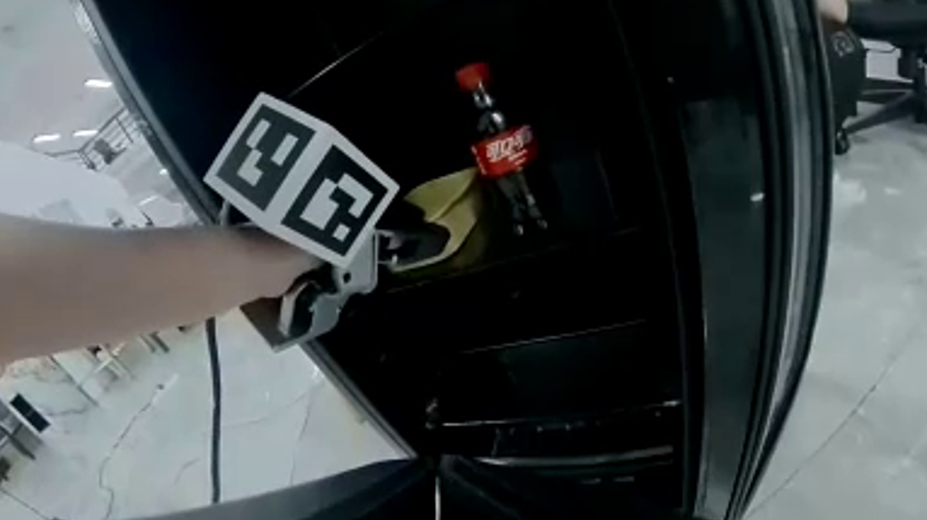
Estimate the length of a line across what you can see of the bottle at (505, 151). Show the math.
Actual size ≈ 15.1 cm
Edge pixels: (484, 63), (525, 235)
Size in pixels = √((525 − 484)² + (235 − 63)²) = 177 px
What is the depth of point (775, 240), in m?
0.133
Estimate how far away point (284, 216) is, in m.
0.184
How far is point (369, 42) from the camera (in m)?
0.226
